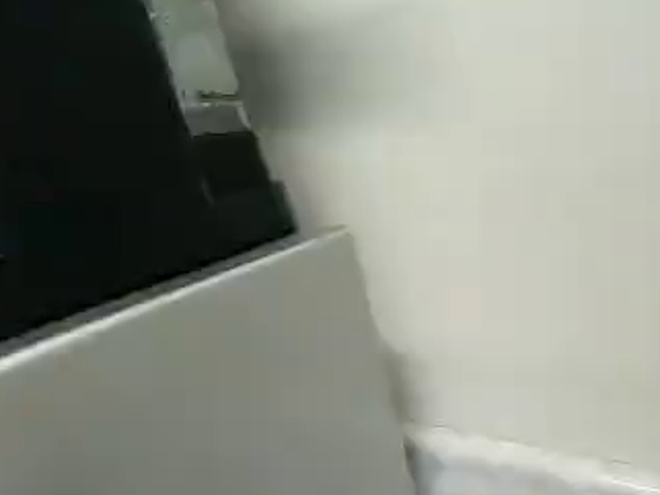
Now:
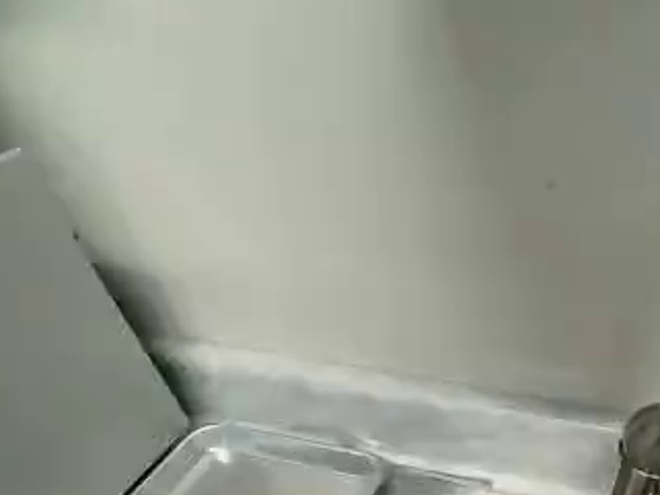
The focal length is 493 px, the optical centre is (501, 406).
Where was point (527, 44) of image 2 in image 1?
out of view
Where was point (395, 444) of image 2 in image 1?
out of view
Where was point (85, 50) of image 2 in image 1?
[405, 142]
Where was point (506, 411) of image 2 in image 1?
out of view
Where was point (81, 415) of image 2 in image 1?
out of view
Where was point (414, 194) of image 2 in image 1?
out of view
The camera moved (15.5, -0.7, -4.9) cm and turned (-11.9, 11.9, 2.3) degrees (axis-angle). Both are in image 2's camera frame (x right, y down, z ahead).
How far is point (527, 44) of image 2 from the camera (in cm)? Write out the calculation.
Match in image 1: out of view, so can't triangulate
Depth by eye ≈ 29.6 cm
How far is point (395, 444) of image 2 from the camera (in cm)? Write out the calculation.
Match in image 1: out of view, so can't triangulate
Depth by eye ≈ 54.5 cm
